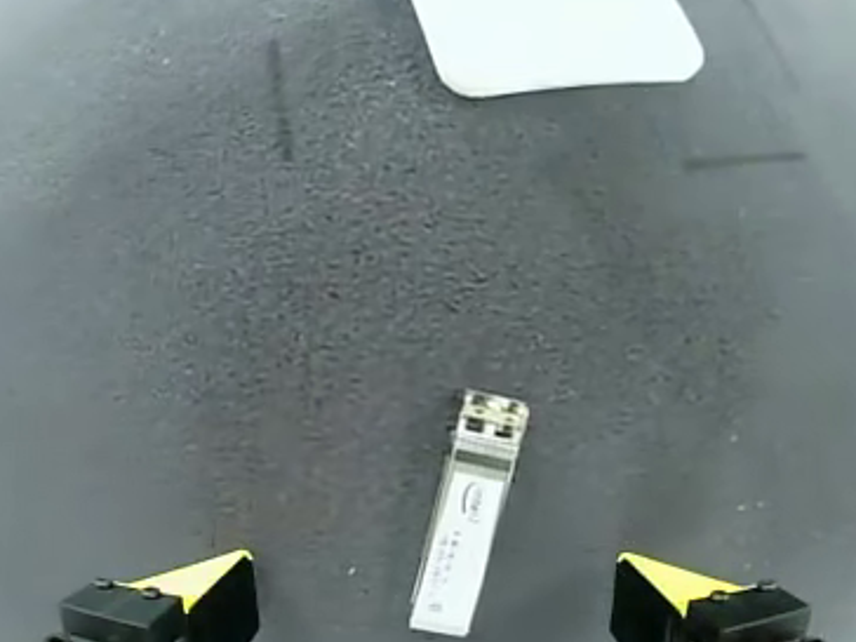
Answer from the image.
Find the distance between the optical module @ (464, 509) and the white rack @ (563, 19). In inches, please. No need to be exact. Just the number. -> 5
I want to know how far the optical module is from the camera. In inches, please. No need to be exact. Just the number. -> 4
